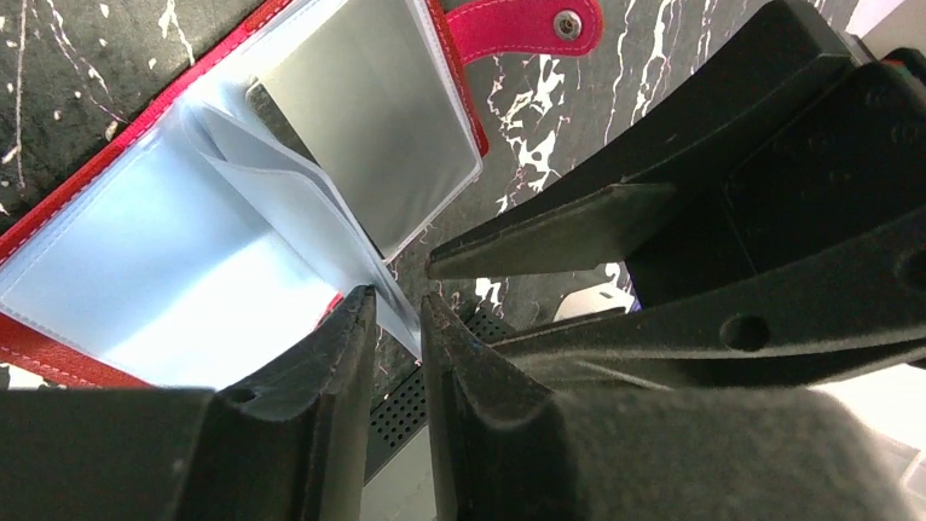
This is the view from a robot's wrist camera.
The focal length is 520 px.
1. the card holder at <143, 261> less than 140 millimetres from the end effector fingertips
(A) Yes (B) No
A
